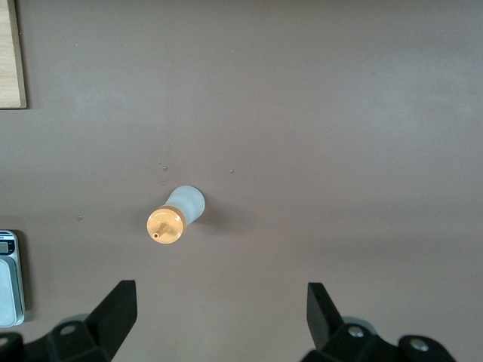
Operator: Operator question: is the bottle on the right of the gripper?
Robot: no
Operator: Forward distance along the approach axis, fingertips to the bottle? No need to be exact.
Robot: About 30 centimetres.
